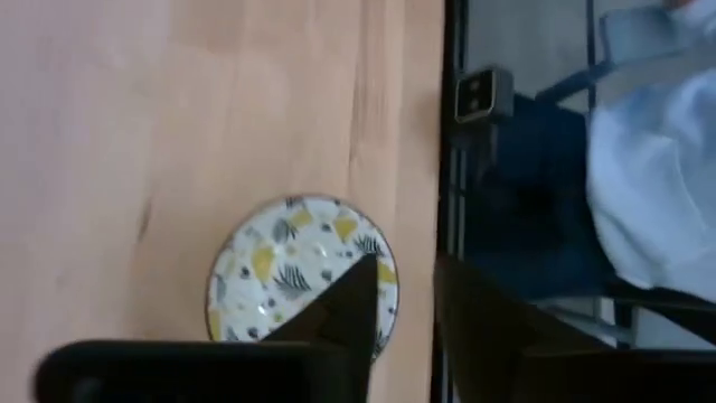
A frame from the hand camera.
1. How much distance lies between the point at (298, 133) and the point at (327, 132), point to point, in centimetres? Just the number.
2.5
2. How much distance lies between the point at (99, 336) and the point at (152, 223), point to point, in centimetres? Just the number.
7.1
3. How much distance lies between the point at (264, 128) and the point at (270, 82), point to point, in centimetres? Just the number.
3.6
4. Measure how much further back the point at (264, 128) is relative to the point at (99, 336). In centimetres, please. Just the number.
5.9
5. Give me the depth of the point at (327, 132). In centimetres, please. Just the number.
29.3
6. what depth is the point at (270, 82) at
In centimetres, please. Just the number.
27.3
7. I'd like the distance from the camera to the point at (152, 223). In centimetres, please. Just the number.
22.8
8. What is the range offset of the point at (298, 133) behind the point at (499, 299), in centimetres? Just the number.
21.0
